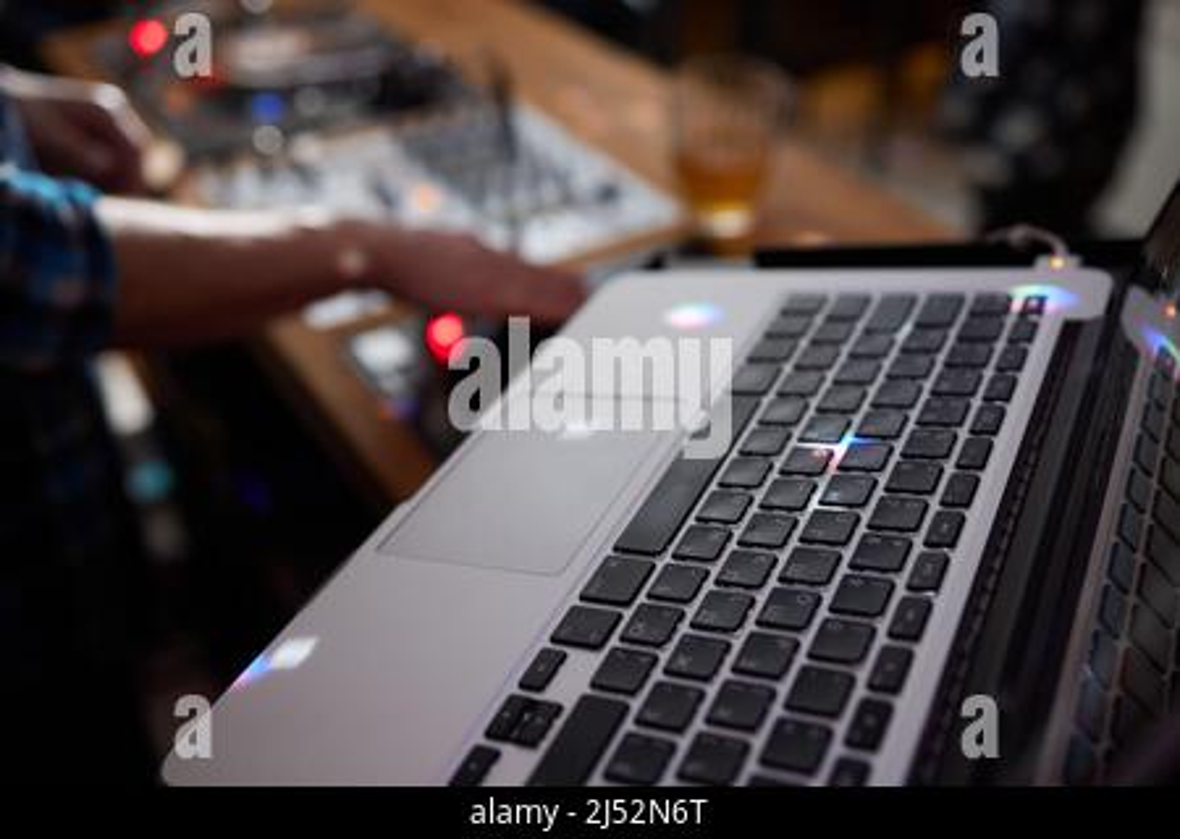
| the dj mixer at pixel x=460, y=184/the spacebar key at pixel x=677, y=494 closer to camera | spacebar key |
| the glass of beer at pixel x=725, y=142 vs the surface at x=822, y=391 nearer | surface at x=822, y=391 |
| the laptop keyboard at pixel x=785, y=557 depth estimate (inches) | 26.3 |
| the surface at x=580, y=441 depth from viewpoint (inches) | 29.6 |
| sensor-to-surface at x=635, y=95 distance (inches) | 51.4 |
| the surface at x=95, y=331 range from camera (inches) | 36.5 |
